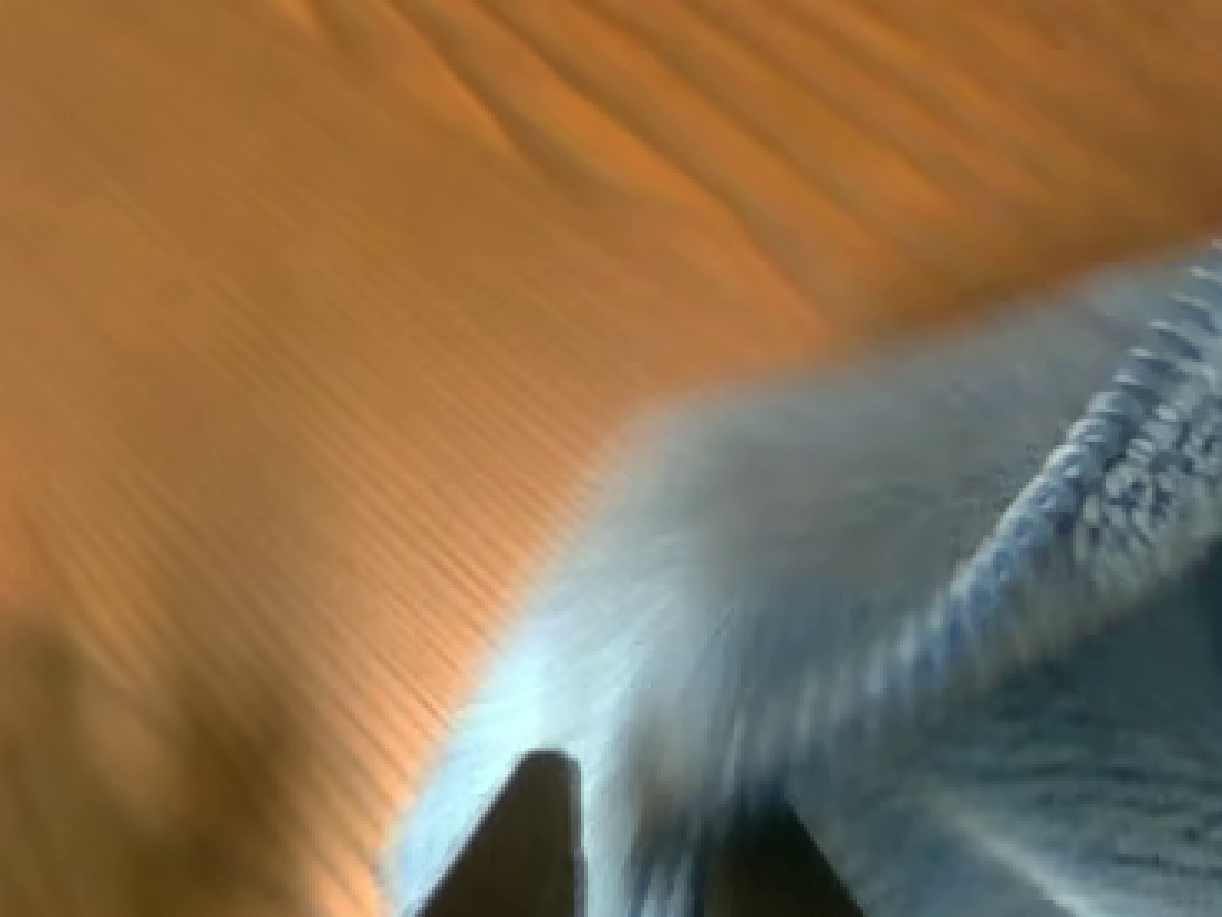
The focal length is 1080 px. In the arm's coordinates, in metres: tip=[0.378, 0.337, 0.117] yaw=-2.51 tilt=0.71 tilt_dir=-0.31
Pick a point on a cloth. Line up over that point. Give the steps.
Cloth: pixel (1193, 682)
Going straight down, the gripper lands at: (913, 692)
Error right in the image ~ 0.047 m
Error up in the image ~ 0.004 m
Image right, in the arm's axes = (cos(yaw), sin(yaw)) = (cos(-2.51), sin(-2.51)) = (-0.807, -0.590)
Image up, in the arm's axes = (-sin(yaw), cos(yaw)) = (0.590, -0.807)
Move = error right * image right + error up * image up = 0.047 * (-0.807, -0.590) + 0.004 * (0.590, -0.807) = (-0.036, -0.031) m
Target = tip + move = (0.378, 0.337) + (-0.036, -0.031) = (0.342, 0.306) m
Distance to move = sqrt((-0.036)**2 + (-0.031)**2) = 0.048 m
Lined up before the move (within 0.02 m)? 0.048 >= 0.02, so no
